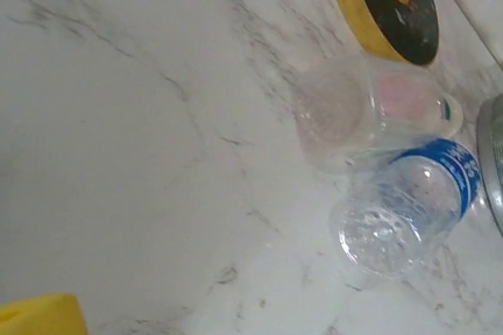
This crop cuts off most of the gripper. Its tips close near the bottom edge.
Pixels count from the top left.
For the fingers to line up with the blue-label bottle seen at (x=415, y=206), the hand should shift 0.059 m right.
The distance from the camera to the blue-label bottle seen at (x=415, y=206) comes out to 0.270 m.
